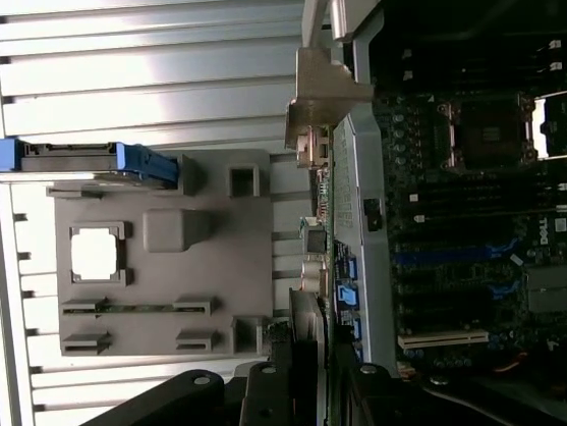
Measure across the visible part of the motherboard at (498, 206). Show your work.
Real size ≈ 31.3 cm
Edge pixels: (493, 44), (503, 368)
Size in the image = √((503 - 493)² + (368 - 44)²) = 324 px
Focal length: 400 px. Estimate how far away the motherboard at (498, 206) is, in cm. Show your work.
Distance = focal length · real size / size in the image = 400 · 31.3 / 324 = 38.6 cm
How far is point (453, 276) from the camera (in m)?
0.40
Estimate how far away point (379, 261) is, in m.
0.24
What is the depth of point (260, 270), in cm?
40.9
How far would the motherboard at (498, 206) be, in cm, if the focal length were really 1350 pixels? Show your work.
Distance = focal length · real size / size in the image = 1350 · 31.3 / 324 = 130.4 cm
